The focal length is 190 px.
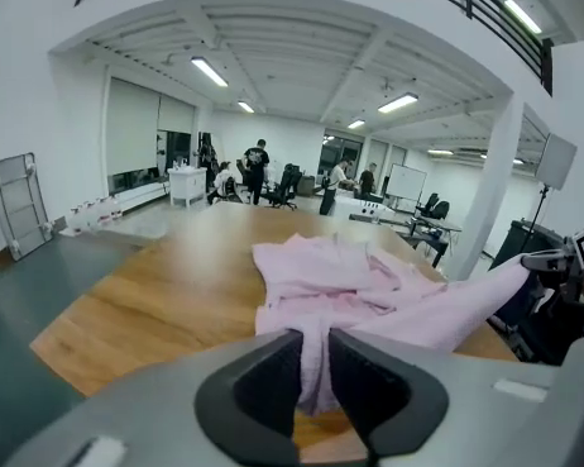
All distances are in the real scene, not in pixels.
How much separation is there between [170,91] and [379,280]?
5705 mm

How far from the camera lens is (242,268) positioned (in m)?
0.481

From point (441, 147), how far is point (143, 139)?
7778 millimetres

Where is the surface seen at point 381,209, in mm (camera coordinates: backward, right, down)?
(-4061, 2031, -562)

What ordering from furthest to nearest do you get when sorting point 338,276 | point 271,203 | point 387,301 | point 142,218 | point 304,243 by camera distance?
point 271,203
point 142,218
point 304,243
point 338,276
point 387,301

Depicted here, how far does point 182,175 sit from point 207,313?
4.391 meters

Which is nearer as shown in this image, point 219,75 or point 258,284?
point 258,284

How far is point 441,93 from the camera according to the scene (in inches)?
80.57

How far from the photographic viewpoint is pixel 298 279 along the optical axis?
44.0cm

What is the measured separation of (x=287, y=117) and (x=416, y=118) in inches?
134.42

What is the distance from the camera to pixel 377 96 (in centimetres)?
310.8

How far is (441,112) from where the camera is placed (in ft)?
8.377

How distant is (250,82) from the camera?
352.8 centimetres

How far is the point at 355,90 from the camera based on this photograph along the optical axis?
3.080 m

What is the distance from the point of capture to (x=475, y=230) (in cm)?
153.0

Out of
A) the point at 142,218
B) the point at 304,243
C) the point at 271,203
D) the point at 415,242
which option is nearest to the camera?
the point at 304,243

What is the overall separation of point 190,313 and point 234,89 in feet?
18.162

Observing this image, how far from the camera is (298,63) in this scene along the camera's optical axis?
2.503 metres

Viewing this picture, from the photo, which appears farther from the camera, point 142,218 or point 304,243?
point 142,218

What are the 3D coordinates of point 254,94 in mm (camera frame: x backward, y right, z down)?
(-4160, -989, -3463)

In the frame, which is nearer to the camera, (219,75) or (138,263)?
(138,263)

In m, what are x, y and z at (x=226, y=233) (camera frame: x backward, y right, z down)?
(-0.673, -0.233, 0.000)

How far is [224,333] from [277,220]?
2.034 feet
